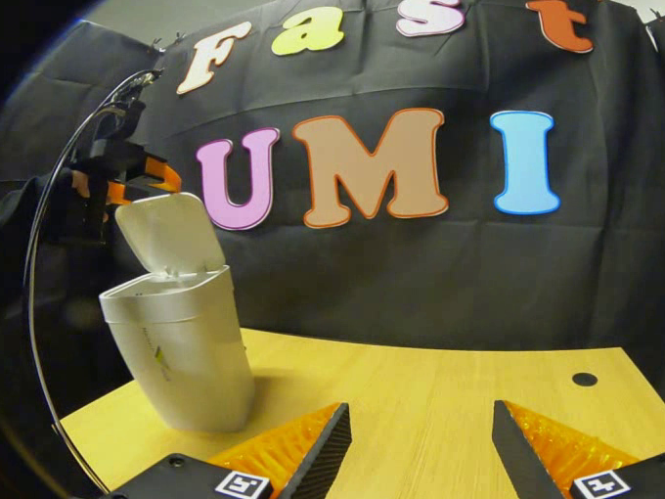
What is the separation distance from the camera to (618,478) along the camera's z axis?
0.04m

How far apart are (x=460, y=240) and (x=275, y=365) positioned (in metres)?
0.52

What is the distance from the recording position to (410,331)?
734mm

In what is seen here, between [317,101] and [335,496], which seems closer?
[335,496]

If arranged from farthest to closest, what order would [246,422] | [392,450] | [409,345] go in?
[409,345]
[246,422]
[392,450]

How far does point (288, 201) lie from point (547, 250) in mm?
632

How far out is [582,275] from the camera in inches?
22.33

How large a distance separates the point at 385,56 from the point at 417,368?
858 mm

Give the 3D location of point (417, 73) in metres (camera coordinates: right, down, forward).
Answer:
(0.169, -0.501, 0.672)

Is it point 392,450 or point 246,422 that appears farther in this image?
point 246,422

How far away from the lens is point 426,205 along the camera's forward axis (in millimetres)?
691

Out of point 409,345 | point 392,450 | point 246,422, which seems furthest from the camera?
point 409,345

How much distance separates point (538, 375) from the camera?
468 millimetres

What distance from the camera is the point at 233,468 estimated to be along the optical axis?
0.256 ft

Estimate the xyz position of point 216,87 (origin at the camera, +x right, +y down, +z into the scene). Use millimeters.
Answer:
(-417, -604, 885)

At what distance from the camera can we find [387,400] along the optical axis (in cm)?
47.9

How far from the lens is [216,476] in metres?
0.07

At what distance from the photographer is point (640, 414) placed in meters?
0.26

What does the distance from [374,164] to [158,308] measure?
0.56 meters

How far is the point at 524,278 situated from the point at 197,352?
66.3 cm

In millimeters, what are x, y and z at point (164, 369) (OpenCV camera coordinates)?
(-252, 172, 383)

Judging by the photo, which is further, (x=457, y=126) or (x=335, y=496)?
(x=457, y=126)

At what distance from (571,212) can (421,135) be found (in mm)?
395
